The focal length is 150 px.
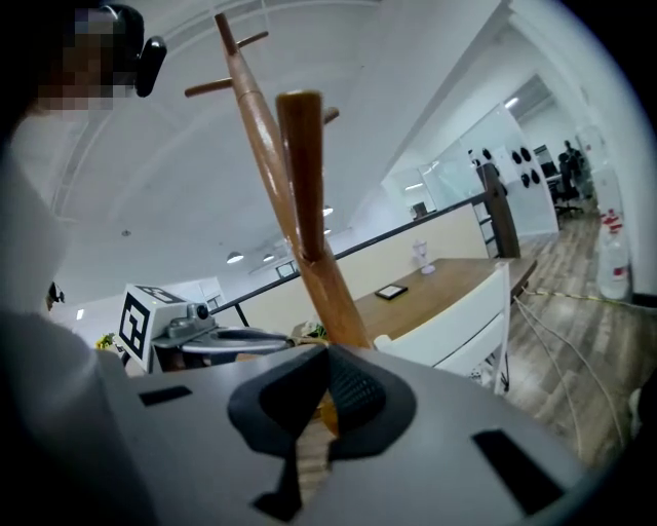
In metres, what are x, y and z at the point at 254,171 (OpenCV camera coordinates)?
(-1.633, -1.995, 2.819)

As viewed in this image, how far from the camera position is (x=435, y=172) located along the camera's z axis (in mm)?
3340

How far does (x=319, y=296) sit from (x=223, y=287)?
6.930m

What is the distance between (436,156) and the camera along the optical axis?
9.982ft

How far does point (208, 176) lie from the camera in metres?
2.320

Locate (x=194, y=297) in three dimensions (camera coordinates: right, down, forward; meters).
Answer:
(-5.023, 1.221, 4.572)

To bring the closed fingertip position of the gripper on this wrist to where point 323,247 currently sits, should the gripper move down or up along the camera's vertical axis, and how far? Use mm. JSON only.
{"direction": "up", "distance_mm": 66}

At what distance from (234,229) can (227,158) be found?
2.508 meters

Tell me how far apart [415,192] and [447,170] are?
101.5 cm

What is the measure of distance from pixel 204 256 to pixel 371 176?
224.99 inches

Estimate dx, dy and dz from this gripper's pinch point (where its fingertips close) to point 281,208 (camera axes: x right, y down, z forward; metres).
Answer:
(-0.035, -0.101, 0.018)

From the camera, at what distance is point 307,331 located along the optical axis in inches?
26.76

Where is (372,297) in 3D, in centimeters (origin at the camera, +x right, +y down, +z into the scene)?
(22.4, 17.8, 80.9)

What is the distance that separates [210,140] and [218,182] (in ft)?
3.243

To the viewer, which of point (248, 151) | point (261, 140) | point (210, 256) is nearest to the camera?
point (261, 140)

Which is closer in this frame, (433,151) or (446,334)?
(446,334)

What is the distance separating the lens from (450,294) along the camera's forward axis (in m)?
0.470

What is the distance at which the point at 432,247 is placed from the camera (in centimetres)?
89.0

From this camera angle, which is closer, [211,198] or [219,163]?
[219,163]

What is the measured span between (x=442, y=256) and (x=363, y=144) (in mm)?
3029

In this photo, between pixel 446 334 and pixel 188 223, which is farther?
pixel 188 223

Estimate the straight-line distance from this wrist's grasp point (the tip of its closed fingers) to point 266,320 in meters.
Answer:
0.909

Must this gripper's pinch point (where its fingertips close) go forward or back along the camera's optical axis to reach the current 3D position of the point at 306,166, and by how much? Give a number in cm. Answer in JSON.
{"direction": "back", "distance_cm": 3.4}

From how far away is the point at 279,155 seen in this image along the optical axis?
0.399 feet

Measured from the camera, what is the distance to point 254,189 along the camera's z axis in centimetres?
331.2

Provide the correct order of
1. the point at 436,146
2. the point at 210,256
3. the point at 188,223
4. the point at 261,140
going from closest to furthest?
the point at 261,140 → the point at 436,146 → the point at 188,223 → the point at 210,256

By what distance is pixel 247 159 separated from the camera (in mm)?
2485
